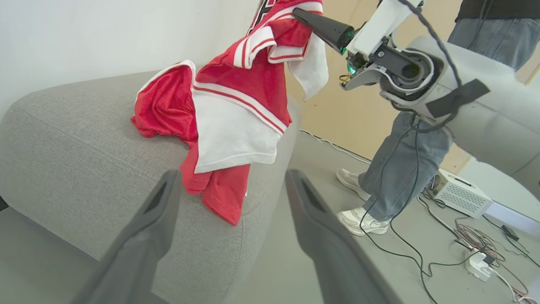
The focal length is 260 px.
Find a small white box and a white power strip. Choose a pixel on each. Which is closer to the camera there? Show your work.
Small white box: pixel (461, 195), depth ≈ 146.7 cm
White power strip: pixel (478, 266), depth ≈ 100.3 cm
Comparison: 100.3 < 146.7
Answer: white power strip
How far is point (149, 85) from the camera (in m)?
0.460
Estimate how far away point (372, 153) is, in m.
1.696
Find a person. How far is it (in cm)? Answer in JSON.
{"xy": [410, 153], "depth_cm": 93.9}
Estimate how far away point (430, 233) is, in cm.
119.8
